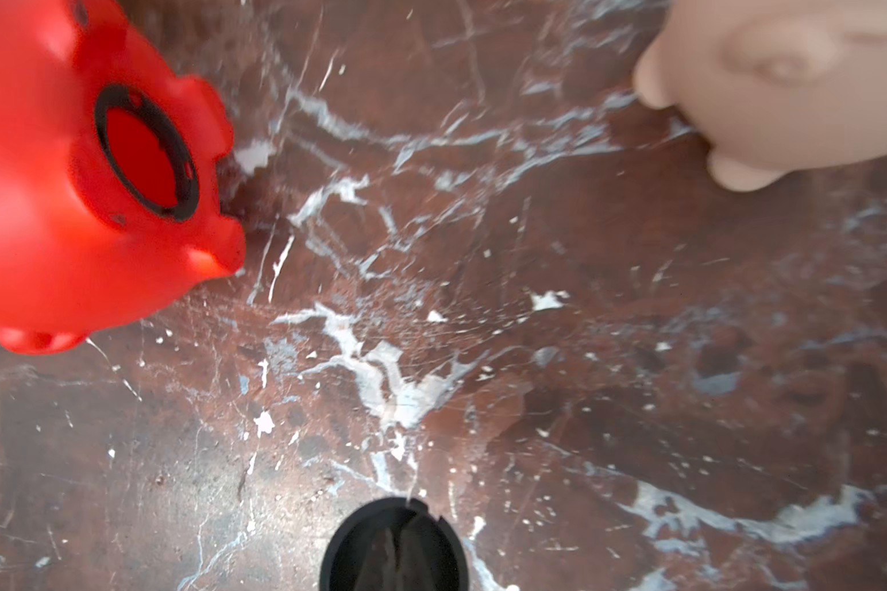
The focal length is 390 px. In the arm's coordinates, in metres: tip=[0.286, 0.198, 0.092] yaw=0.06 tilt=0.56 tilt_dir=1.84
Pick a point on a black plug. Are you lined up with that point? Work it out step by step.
Black plug: at (340, 567)
Spot straight below the gripper: (416, 458)
Error right in the picture ≈ -0.012 m
Error up in the picture ≈ -0.005 m
Picture right, in the arm's axes = (cos(yaw), sin(yaw)) = (cos(0.06), sin(0.06)) = (0.998, 0.060)
Picture up, in the arm's axes = (-sin(yaw), cos(yaw)) = (-0.060, 0.998)
Move = error right · picture right + error up · picture up = -0.012 · (0.998, 0.060) + (-0.005) · (-0.060, 0.998) = (-0.012, -0.006) m
Goal = tip + move = (0.286, 0.198) + (-0.012, -0.006) = (0.274, 0.192) m
Distance to move = √((-0.012)² + (-0.006)²) = 0.013 m
Lined up (within 0.02 m)? 0.013 < 0.02, so yes
